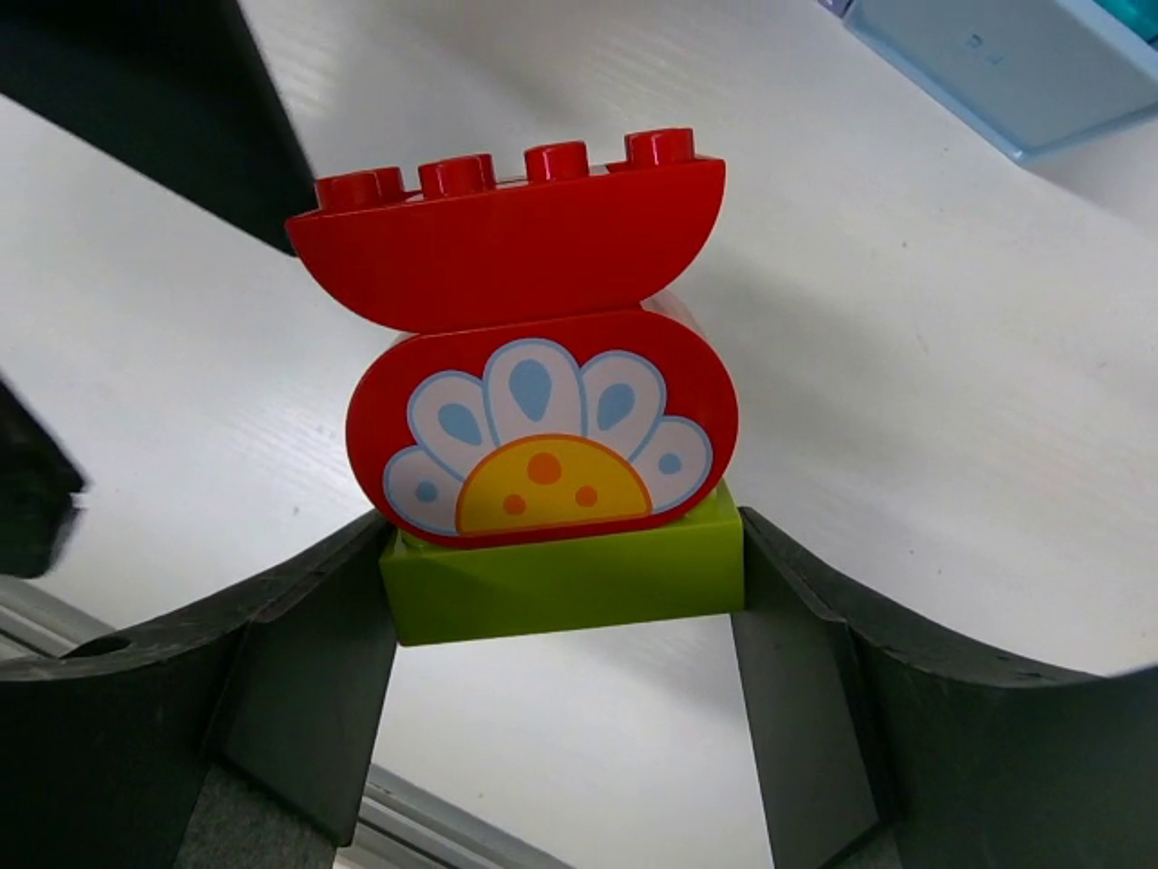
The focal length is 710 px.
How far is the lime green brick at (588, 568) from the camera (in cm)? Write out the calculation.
Actual span ≈ 6.2 cm
Endpoints: (389, 600), (741, 545)
Apparent span = √((741 − 389)² + (600 − 545)²) = 356 px
Depth = focal length × actual span ÷ apparent span = 710 × 6.2 ÷ 356 = 12.4 cm
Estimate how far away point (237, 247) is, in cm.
25.4
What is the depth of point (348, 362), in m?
0.257
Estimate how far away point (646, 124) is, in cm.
23.1
